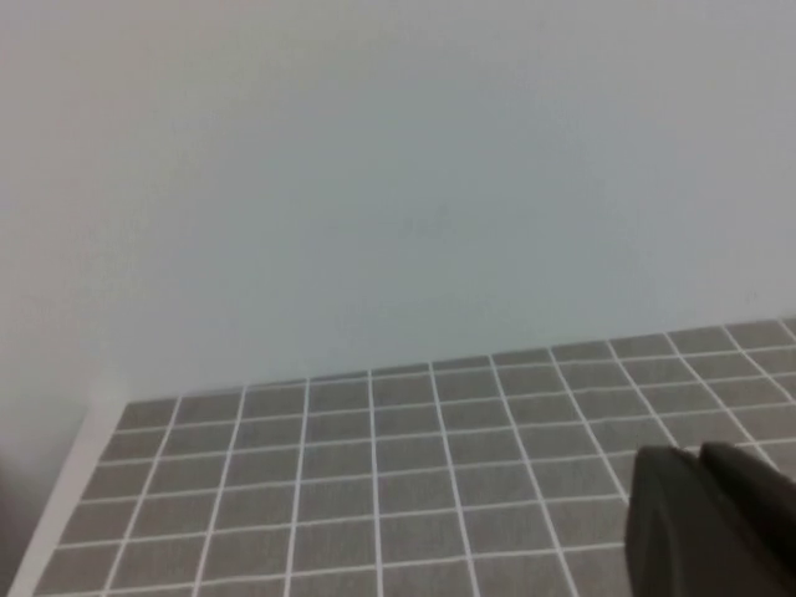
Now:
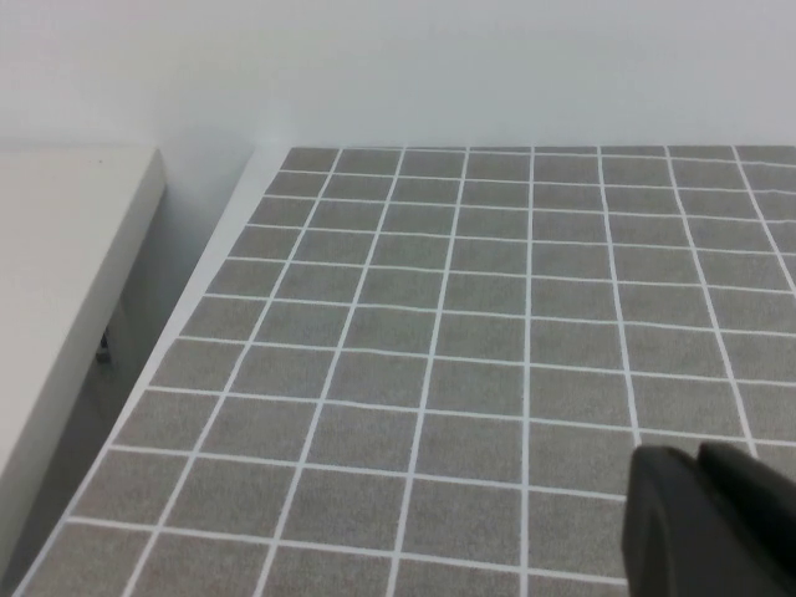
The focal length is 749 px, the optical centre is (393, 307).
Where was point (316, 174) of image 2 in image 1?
[154, 431]
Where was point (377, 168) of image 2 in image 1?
[218, 414]
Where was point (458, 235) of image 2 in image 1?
[303, 479]
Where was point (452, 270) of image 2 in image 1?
[299, 522]
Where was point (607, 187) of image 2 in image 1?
[442, 404]
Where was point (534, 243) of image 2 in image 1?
[379, 476]
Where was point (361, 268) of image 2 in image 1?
[204, 535]
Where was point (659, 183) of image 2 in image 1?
[488, 394]
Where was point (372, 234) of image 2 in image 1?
[215, 492]
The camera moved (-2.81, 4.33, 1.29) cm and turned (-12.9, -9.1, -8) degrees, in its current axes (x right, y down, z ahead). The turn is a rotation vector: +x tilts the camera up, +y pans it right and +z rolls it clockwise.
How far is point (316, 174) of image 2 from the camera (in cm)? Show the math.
Same point in image 1: (154, 431)
Lens distortion: small
Without the rotation = (154, 431) rotated by (12.9, 9.1, 8) degrees = (278, 235)
Shift in y = 235 - 174 = 61 px
Pixels from centre = 235 - 307 = -72 px
Depth = (focal length × move down - pixels from centre × move ahead) / shift = (749 × 4.33 - (-72) × 1.29) / 61 = (3243.17 - (-92.88)) / 61 = 3336.05 / 61 = 54.7 cm
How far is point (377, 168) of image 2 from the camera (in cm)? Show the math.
Same point in image 1: (218, 414)
Lens distortion: small
Without the rotation = (218, 414) rotated by (12.9, 9.1, 8) degrees = (339, 228)
Shift in y = 228 - 168 = 60 px
Pixels from centre = 228 - 307 = -79 px
Depth = (focal length × move down - pixels from centre × move ahead) / shift = (749 × 4.33 - (-79) × 1.29) / 60 = (3243.17 - (-101.91)) / 60 = 3345.08 / 60 = 55.8 cm
